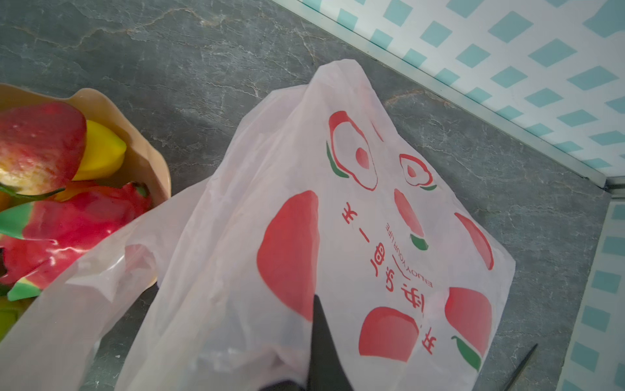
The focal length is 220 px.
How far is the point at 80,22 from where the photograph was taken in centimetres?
28.8

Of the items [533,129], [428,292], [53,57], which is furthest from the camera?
[533,129]

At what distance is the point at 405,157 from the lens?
0.929 ft

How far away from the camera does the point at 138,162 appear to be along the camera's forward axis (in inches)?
9.91

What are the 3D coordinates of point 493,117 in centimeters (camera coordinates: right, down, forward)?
(30.4, -10.7, 35.9)

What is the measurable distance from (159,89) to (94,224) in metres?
0.188

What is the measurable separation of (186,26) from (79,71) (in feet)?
0.484

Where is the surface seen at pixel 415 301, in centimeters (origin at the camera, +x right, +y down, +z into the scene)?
(8.8, 8.8, 17.9)

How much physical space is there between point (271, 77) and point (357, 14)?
157 millimetres

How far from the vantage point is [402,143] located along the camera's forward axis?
0.980 ft

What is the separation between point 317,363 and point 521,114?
18.85 inches

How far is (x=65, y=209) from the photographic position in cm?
18.1

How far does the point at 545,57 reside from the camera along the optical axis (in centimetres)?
26.7

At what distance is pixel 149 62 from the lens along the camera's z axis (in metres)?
0.294

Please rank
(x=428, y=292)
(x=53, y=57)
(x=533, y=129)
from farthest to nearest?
(x=533, y=129) → (x=53, y=57) → (x=428, y=292)

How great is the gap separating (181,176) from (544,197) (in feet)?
1.801

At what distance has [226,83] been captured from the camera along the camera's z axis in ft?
0.995

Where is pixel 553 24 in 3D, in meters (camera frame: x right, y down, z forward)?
(0.265, -0.163, 0.235)

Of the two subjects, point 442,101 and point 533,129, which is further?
point 533,129

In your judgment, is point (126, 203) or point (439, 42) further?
point (439, 42)

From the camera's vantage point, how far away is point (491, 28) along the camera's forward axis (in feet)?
0.866

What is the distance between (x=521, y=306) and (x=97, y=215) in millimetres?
548
